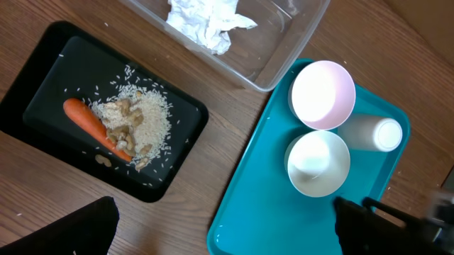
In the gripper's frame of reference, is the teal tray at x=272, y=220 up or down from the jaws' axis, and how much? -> Go 289 mm down.
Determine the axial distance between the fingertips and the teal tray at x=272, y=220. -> I'd say 255 mm.
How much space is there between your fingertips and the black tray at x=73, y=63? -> Estimated at 397 mm.
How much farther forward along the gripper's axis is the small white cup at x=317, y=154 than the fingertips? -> 304 mm more.
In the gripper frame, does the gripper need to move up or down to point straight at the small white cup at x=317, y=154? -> It's down in the gripper's frame.
